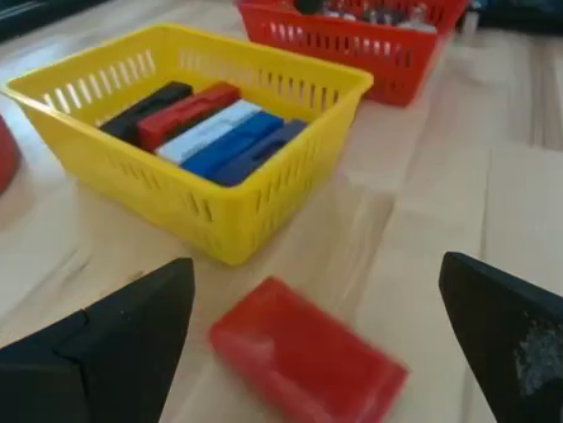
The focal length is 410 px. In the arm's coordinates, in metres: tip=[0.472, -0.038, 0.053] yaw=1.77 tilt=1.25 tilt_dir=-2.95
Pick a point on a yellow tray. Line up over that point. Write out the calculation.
Yellow tray: pixel (194, 214)
Where the gripper would land: (315, 360)
Gap right in the image ~ -0.045 m
Gap up in the image ~ 0.048 m
Image right, in the arm's axes = (cos(yaw), sin(yaw)) = (cos(1.77), sin(1.77)) = (-0.198, 0.980)
Image up, in the arm's axes = (-sin(yaw), cos(yaw)) = (-0.980, -0.198)
Move = gap right * image right + gap up * image up = -0.045 * (-0.198, 0.980) + 0.048 * (-0.980, -0.198) = (-0.038, -0.054) m
New position = tip + move = (0.472, -0.038) + (-0.038, -0.054) = (0.434, -0.092) m
Distance to move = sqrt((-0.038)**2 + (-0.054)**2) = 0.066 m
Already lined up (within 0.02 m)? 0.066 >= 0.02, so no
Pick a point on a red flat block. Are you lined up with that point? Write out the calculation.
Red flat block: pixel (308, 355)
Where the gripper would land: (315, 360)
Gap right in the image ~ -0.002 m
Gap up in the image ~ 0.002 m
Image right, in the arm's axes = (cos(yaw), sin(yaw)) = (cos(1.77), sin(1.77)) = (-0.198, 0.980)
Image up, in the arm's axes = (-sin(yaw), cos(yaw)) = (-0.980, -0.198)
Move = gap right * image right + gap up * image up = -0.002 * (-0.198, 0.980) + 0.002 * (-0.980, -0.198) = (-0.002, -0.002) m
New position = tip + move = (0.472, -0.038) + (-0.002, -0.002) = (0.470, -0.040) m
Distance to move = sqrt((-0.002)**2 + (-0.002)**2) = 0.003 m
Lined up (within 0.02 m)? 0.003 < 0.02, so yes
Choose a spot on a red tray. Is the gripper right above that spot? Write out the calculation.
Red tray: pixel (386, 69)
Where the gripper would land: (315, 360)
Gap right in the image ~ 0.059 m
Gap up in the image ~ 0.199 m
Image right, in the arm's axes = (cos(yaw), sin(yaw)) = (cos(1.77), sin(1.77)) = (-0.198, 0.980)
Image up, in the arm's axes = (-sin(yaw), cos(yaw)) = (-0.980, -0.198)
Move = gap right * image right + gap up * image up = 0.059 * (-0.198, 0.980) + 0.199 * (-0.980, -0.198) = (-0.207, 0.018) m
New position = tip + move = (0.472, -0.038) + (-0.207, 0.018) = (0.265, -0.020) m
Distance to move = sqrt((-0.207)**2 + 0.018**2) = 0.208 m
Lined up (within 0.02 m)? 0.208 >= 0.02, so no
